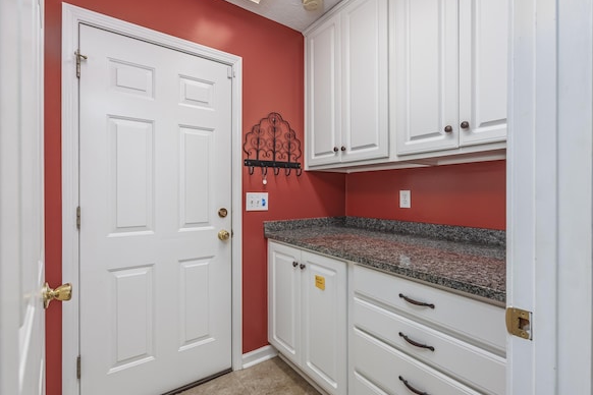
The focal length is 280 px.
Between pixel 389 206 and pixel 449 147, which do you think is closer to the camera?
pixel 449 147

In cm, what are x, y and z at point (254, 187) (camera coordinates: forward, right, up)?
(196, -29, 7)

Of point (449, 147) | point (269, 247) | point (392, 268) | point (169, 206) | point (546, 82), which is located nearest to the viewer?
point (546, 82)

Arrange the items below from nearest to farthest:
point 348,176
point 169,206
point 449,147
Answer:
point 449,147 < point 169,206 < point 348,176

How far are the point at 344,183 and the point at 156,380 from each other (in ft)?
6.14

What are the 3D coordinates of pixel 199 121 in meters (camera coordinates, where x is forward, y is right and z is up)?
(1.73, -0.59, 0.46)

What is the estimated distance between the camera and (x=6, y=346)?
0.26m

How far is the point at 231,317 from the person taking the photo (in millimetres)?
1845

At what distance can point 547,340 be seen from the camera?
48 cm

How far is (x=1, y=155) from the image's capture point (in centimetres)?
26

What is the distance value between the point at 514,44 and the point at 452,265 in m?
0.81

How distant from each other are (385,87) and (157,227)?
4.97 ft

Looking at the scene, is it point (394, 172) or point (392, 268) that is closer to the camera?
point (392, 268)

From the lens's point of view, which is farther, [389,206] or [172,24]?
[389,206]

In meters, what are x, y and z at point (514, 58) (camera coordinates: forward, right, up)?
(0.55, 0.41, 0.26)

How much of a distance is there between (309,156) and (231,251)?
91cm

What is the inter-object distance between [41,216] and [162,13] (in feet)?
4.50

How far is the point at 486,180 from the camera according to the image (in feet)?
5.04

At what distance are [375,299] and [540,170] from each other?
90 cm

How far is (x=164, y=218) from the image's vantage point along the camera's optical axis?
1.61 meters

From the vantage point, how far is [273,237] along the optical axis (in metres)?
1.92

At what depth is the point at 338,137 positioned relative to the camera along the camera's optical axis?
6.30 ft

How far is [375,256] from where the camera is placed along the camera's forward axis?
4.17ft
